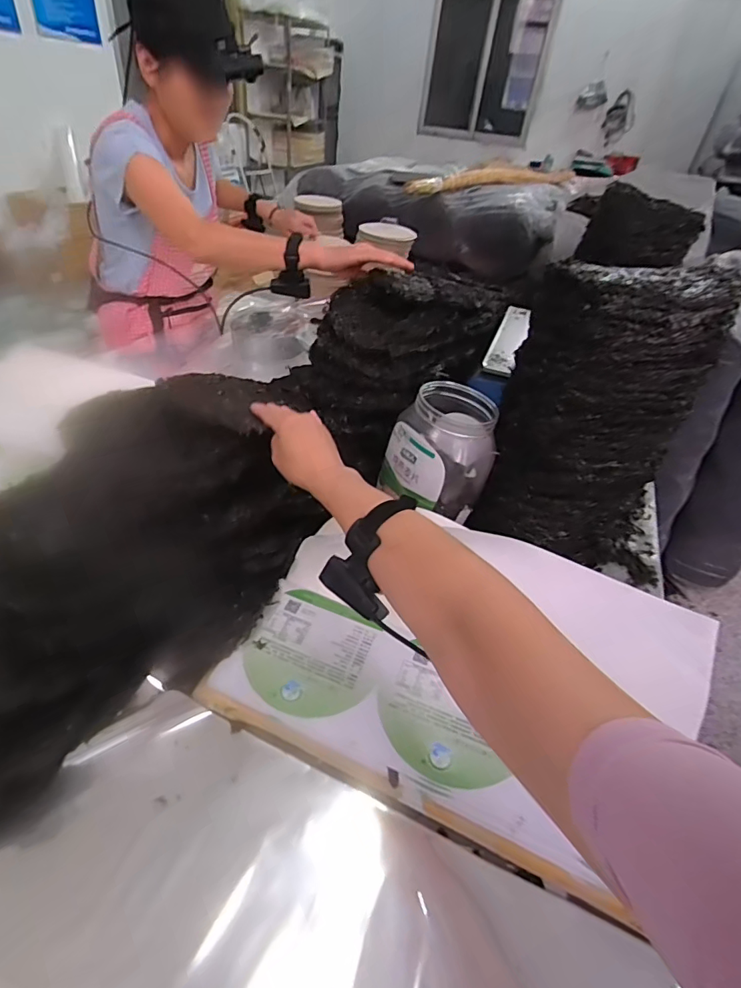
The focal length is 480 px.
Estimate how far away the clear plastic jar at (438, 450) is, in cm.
66.1
